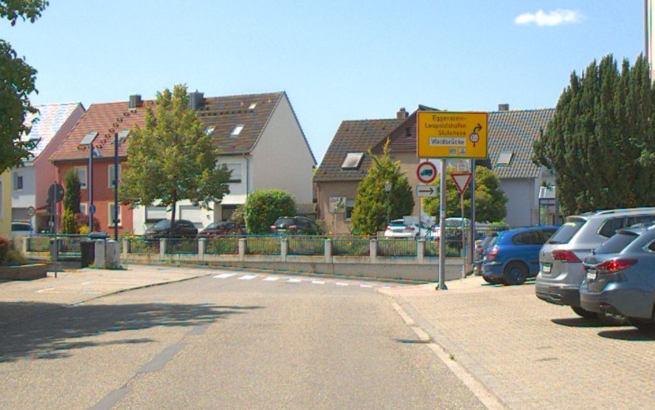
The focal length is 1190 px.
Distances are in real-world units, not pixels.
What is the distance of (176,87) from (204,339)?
55433 mm

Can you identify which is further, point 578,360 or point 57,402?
point 578,360

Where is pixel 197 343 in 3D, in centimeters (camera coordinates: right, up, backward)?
(-171, -175, -1579)

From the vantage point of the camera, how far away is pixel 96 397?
10919 mm

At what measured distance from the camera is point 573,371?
12.3 metres

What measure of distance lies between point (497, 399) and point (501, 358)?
295cm

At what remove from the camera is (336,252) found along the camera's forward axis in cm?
6289

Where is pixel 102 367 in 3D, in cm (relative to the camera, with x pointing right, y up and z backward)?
(-248, -172, -1335)

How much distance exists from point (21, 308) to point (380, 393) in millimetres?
15711

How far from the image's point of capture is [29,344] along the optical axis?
1719 cm

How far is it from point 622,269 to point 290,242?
48946 mm

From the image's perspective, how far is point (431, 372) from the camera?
42.1 feet

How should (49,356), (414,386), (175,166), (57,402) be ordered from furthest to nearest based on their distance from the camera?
(175,166) → (49,356) → (414,386) → (57,402)

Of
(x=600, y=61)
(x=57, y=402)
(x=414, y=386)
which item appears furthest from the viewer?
(x=600, y=61)

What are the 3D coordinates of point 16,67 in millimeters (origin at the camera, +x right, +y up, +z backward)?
(-5778, 2438, -22650)

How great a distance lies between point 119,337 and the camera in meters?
17.3

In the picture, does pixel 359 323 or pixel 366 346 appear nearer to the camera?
pixel 366 346

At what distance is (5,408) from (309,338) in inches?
262

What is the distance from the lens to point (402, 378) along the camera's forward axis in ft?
40.2

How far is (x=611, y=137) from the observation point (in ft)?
92.5

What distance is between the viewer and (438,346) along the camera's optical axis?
51.8ft

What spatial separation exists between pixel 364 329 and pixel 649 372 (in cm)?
699

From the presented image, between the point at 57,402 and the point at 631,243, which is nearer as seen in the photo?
the point at 57,402
